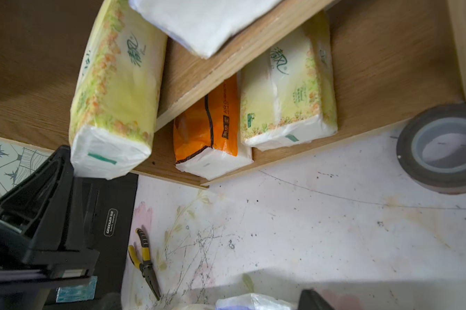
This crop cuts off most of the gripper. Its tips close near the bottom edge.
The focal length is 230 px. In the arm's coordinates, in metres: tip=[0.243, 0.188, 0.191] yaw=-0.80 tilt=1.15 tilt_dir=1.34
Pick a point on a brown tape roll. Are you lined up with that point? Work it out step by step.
Brown tape roll: pixel (453, 148)
Going straight down, the gripper lands at: (369, 293)
Error right in the picture ≈ 0.083 m
Error up in the picture ≈ 0.097 m
Picture right, in the arm's axes = (cos(yaw), sin(yaw)) = (cos(-0.80), sin(-0.80)) = (0.697, -0.717)
Picture up, in the arm's axes = (-sin(yaw), cos(yaw)) = (0.717, 0.697)
Move = error right * picture right + error up * picture up = 0.083 * (0.697, -0.717) + 0.097 * (0.717, 0.697) = (0.127, 0.008) m
Goal = tip + move = (0.243, 0.188) + (0.127, 0.008) = (0.370, 0.196) m
Distance to move = sqrt(0.127^2 + 0.008^2) = 0.127 m
Lined up (within 0.02 m)? 0.127 >= 0.02, so no
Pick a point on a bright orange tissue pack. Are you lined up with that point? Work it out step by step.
Bright orange tissue pack: pixel (208, 129)
Going straight down, the gripper lands at: (369, 293)
Error right in the picture ≈ -0.104 m
Error up in the picture ≈ 0.166 m
Picture right, in the arm's axes = (cos(yaw), sin(yaw)) = (cos(-0.80), sin(-0.80)) = (0.697, -0.717)
Picture up, in the arm's axes = (-sin(yaw), cos(yaw)) = (0.717, 0.697)
Move = error right * picture right + error up * picture up = -0.104 * (0.697, -0.717) + 0.166 * (0.717, 0.697) = (0.047, 0.190) m
Goal = tip + move = (0.243, 0.188) + (0.047, 0.190) = (0.290, 0.378) m
Distance to move = sqrt(0.047^2 + 0.190^2) = 0.196 m
Lined up (within 0.02 m)? 0.196 >= 0.02, so no
